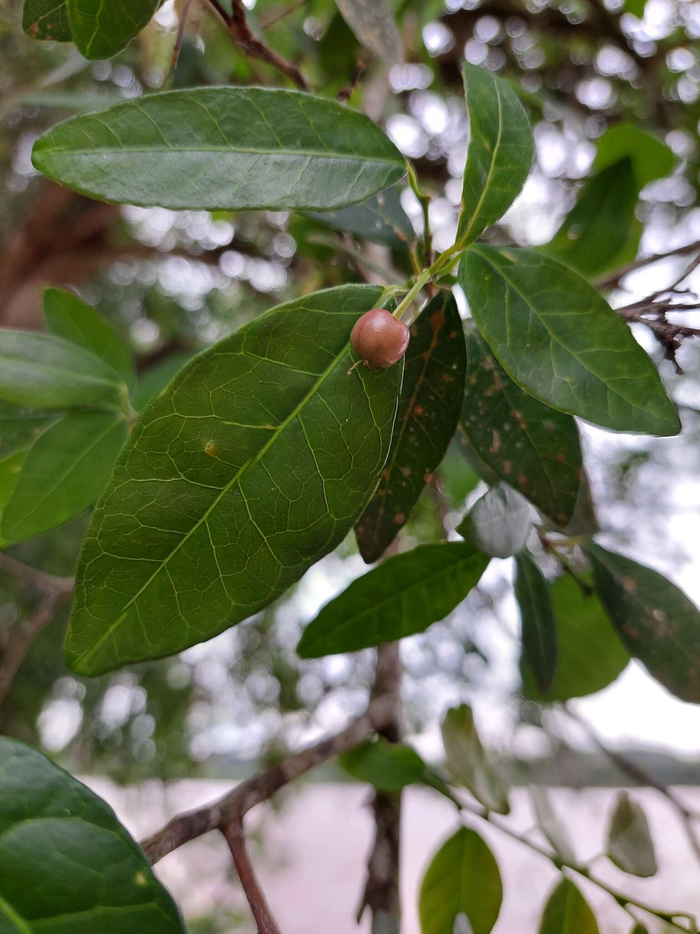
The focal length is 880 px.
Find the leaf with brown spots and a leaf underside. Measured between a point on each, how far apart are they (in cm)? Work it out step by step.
Leaf with brown spots: at (418, 423), depth ≈ 15.8 cm
Leaf underside: at (234, 482), depth ≈ 12.9 cm
Difference across the image ≈ 3.1 cm
Depth difference = 15.8 - 12.9 = 2.9 cm
Total distance = sqrt(difference across the image^2 + depth difference^2) = sqrt(3.1^2 + 2.9^2) = 4.2 cm
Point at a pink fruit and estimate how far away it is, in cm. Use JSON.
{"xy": [379, 338], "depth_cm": 12.4}
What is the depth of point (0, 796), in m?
0.112
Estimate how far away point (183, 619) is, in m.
0.130
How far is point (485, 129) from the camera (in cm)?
13.8
